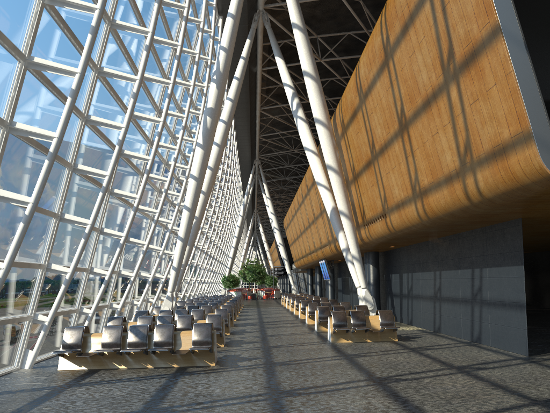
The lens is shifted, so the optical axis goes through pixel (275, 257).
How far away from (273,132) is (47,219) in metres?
40.1

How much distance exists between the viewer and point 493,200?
8.52m

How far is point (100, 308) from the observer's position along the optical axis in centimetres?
1456

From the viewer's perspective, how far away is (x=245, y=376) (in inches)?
343

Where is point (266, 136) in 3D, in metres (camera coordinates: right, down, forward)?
(-0.92, -12.55, 49.13)

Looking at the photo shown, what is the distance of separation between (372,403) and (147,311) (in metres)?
11.0

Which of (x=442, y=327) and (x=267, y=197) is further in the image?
(x=267, y=197)

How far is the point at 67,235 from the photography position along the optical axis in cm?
1107

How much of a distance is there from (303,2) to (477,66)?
21604 millimetres

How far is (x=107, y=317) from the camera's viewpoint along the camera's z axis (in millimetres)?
15847

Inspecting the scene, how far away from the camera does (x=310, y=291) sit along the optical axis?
45.2 metres

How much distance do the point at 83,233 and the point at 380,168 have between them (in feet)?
27.2

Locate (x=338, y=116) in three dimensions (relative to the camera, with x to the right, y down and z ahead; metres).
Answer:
(2.22, -4.97, 16.66)

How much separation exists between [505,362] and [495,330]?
86.5 inches

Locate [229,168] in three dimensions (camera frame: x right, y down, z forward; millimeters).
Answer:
(-3349, -6627, 34939)

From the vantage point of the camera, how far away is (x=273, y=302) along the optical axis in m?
42.0

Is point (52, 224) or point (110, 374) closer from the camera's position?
point (110, 374)

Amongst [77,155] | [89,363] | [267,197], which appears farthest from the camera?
[267,197]

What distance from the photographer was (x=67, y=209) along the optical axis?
35.2 ft

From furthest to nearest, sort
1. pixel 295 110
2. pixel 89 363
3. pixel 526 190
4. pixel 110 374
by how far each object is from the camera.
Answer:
pixel 295 110
pixel 89 363
pixel 110 374
pixel 526 190

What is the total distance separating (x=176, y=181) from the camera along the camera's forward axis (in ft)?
69.6

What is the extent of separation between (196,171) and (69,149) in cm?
702

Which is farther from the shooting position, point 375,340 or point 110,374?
point 375,340
